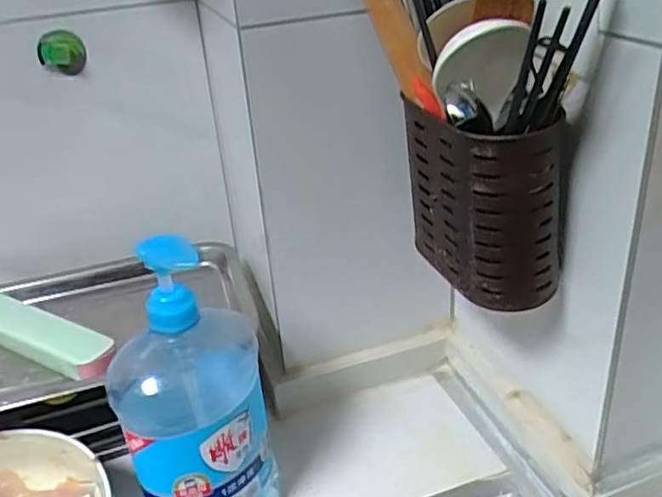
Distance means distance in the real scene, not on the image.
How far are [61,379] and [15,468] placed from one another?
0.09 m

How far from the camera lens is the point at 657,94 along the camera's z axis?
391mm

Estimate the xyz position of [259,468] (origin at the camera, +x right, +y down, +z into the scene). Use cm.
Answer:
(-5.8, 17.9, 53.8)

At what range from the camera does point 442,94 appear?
42.6cm

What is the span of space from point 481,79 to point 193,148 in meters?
0.43

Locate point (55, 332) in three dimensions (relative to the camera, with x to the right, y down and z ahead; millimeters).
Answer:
(-255, 78, 613)

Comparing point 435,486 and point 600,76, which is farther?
point 435,486

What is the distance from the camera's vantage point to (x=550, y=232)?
0.47m

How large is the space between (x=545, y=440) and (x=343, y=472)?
0.19 m

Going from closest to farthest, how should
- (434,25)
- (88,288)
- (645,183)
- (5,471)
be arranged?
(645,183), (434,25), (5,471), (88,288)

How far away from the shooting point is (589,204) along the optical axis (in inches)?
18.89

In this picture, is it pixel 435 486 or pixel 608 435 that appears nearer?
pixel 608 435

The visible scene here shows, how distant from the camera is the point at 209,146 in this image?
810mm

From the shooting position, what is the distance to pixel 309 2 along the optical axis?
588mm

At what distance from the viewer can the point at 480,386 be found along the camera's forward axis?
699 millimetres

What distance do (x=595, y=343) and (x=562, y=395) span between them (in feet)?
0.26

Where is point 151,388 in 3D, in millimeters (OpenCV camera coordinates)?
(-127, 99, 469)

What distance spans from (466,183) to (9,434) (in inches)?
17.25

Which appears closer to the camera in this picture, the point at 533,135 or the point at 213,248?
the point at 533,135

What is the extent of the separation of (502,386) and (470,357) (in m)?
0.07

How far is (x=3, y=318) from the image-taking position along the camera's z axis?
2.065ft

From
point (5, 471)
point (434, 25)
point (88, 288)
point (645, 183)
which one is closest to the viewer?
point (645, 183)

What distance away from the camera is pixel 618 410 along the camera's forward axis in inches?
20.36
